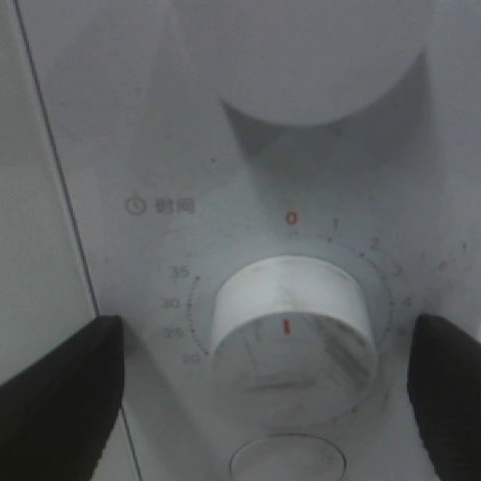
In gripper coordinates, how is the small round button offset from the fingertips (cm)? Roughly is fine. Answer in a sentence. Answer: That's 1 cm right, 5 cm down and 1 cm forward.
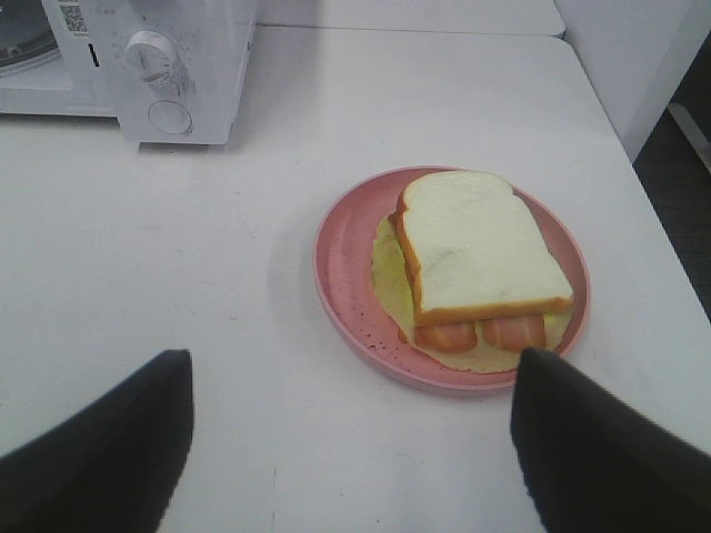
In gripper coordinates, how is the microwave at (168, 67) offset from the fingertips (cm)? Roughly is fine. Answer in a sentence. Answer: That's 14 cm left, 5 cm up and 35 cm forward.
